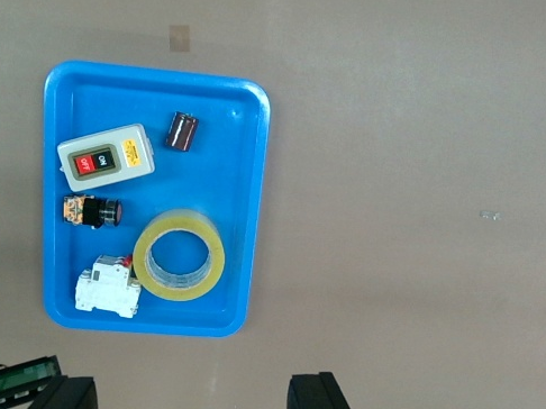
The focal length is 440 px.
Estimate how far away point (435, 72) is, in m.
0.547
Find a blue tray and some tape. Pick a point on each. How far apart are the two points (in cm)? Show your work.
Blue tray: at (212, 179), depth: about 56.5 cm
Tape: at (170, 285), depth: about 55.3 cm
Difference in the image plane: about 14.7 cm
Depth difference = 56.5 - 55.3 = 1.2 cm
Straight-line distance = sqrt(difference in the image plane^2 + depth difference^2) = sqrt(14.7^2 + 1.2^2) = 14.7 cm
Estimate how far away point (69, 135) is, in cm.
53.1
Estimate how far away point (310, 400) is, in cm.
13.4
